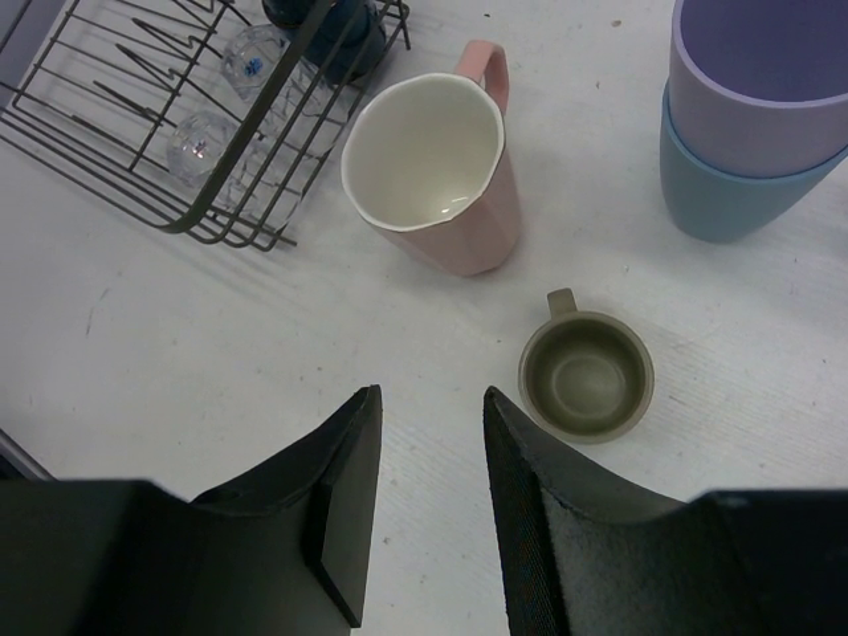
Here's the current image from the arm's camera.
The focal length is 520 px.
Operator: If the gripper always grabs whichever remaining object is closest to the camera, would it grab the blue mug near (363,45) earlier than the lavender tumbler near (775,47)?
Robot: no
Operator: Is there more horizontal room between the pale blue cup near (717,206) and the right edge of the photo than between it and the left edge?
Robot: no
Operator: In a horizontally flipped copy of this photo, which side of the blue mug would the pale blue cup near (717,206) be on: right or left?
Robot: left
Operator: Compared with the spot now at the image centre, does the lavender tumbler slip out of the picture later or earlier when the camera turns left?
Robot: earlier
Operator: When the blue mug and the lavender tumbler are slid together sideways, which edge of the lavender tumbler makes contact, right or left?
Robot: left
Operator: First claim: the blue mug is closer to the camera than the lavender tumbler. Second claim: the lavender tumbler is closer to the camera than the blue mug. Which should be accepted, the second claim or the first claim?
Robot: the second claim
